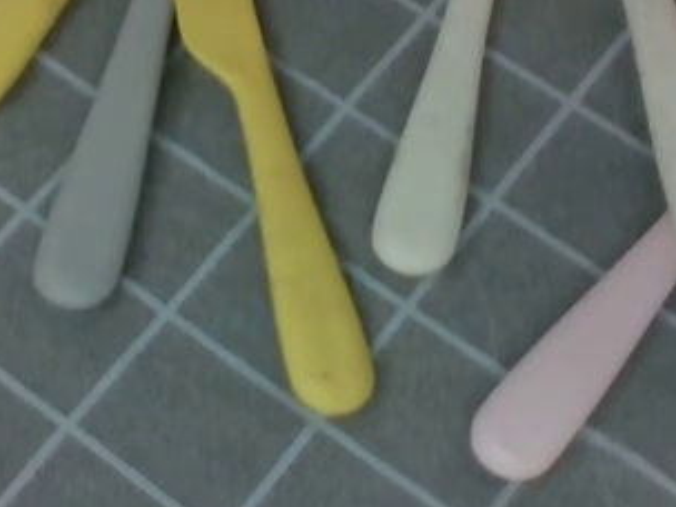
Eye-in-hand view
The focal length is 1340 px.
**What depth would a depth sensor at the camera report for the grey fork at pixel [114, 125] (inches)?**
13.9

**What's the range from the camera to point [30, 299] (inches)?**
13.3

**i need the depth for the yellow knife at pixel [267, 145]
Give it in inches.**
13.8

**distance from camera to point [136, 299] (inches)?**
13.4

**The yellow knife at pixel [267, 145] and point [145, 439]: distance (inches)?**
3.3

